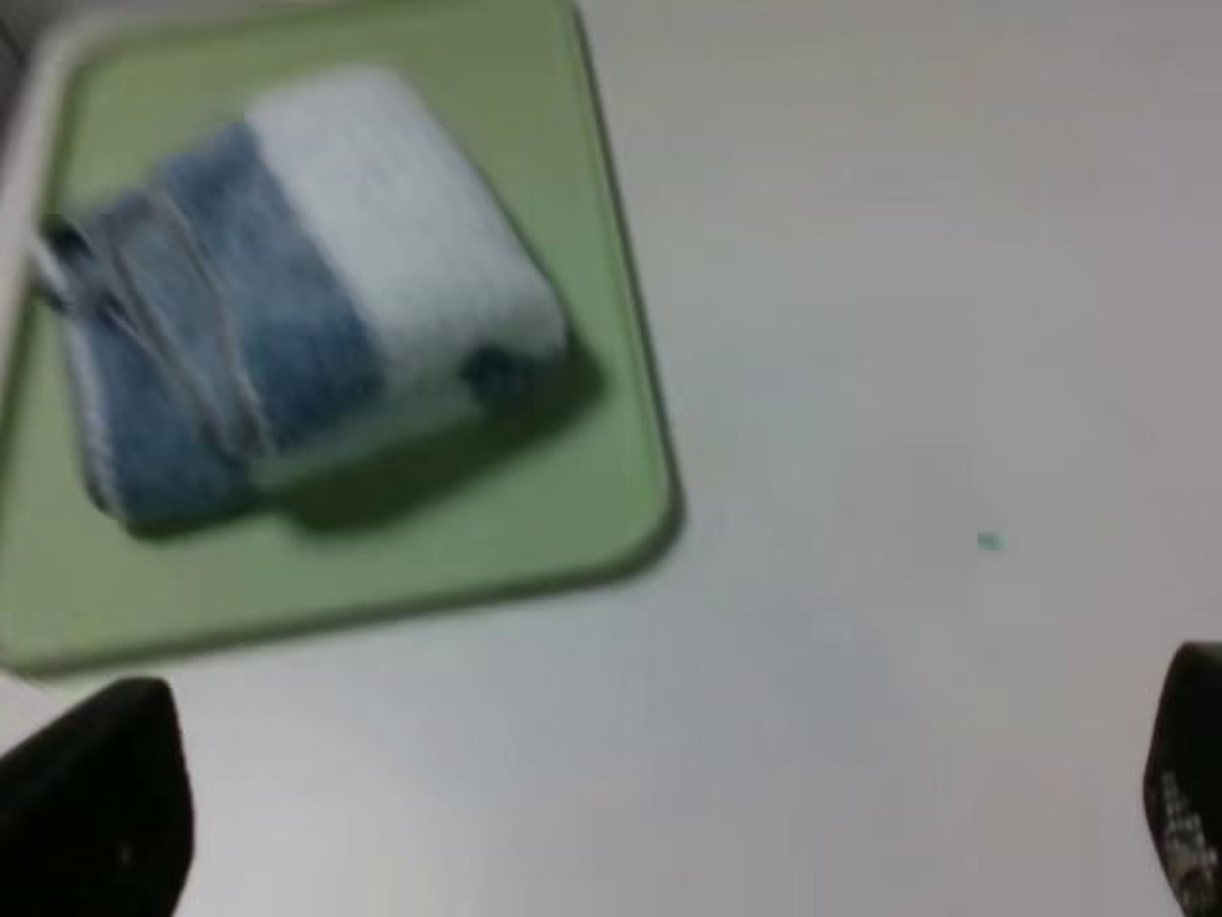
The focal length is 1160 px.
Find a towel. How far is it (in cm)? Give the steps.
Pixel: (308, 285)
Opposite edges: (69, 365), (498, 203)
Apparent size = √((498 - 69)² + (365 - 203)²) = 459 px
Real size ≈ 16.9 cm
Depth = focal length × real size / apparent size = 1160 × 16.9 / 459 = 42.7 cm
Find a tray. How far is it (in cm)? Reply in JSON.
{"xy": [476, 535], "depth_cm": 42.5}
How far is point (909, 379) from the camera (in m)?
0.454
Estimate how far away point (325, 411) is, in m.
0.389
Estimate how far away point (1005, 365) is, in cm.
45.4
